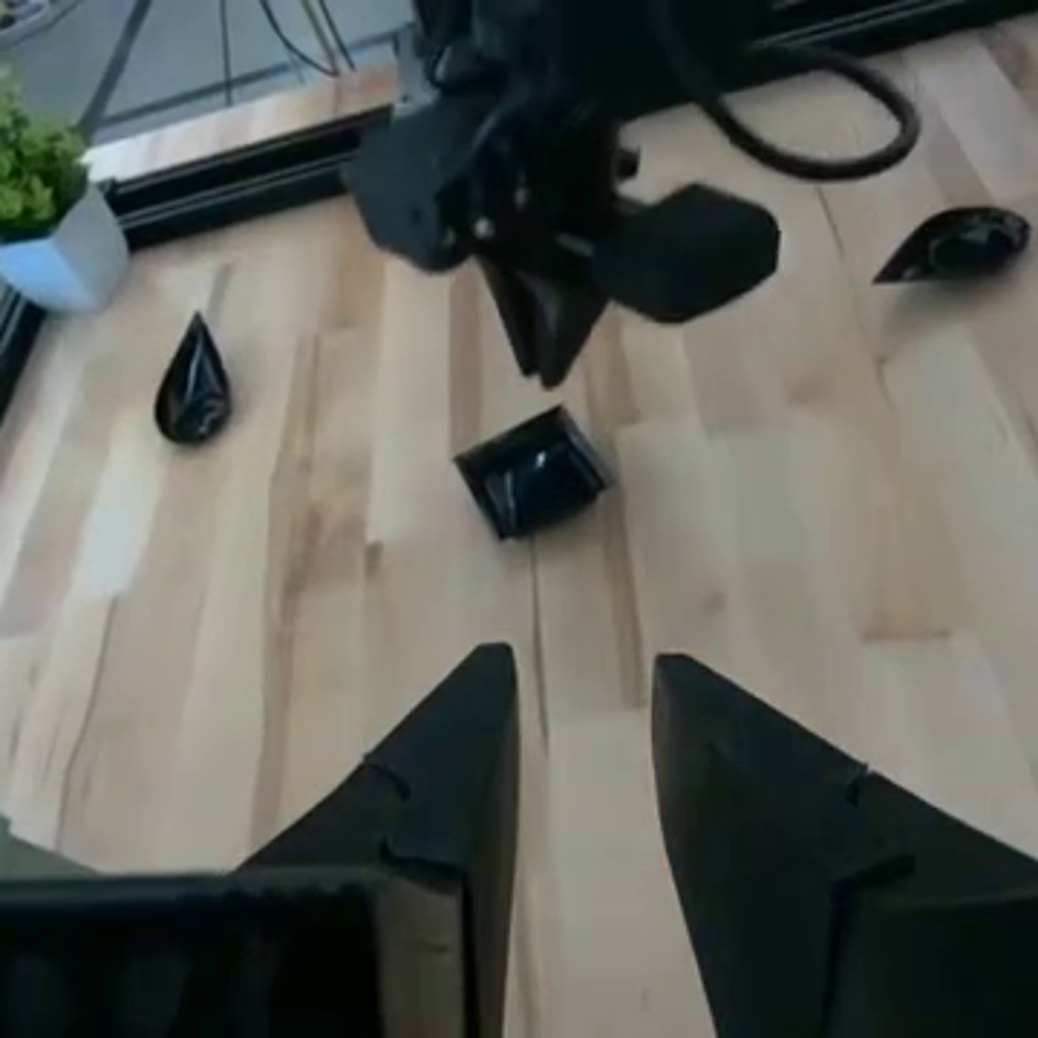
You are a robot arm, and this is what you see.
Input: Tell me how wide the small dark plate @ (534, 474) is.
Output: 62 millimeters.
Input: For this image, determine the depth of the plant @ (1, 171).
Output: 575 millimeters.
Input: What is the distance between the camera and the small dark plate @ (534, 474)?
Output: 453 millimeters.
